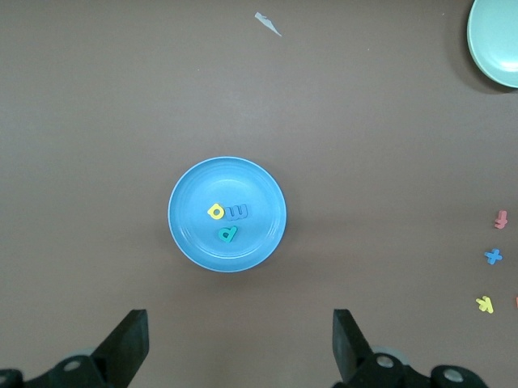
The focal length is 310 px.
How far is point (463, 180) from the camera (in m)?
0.556
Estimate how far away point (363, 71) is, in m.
0.525
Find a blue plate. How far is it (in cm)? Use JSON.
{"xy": [231, 182], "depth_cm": 53.7}
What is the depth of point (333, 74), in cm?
52.3
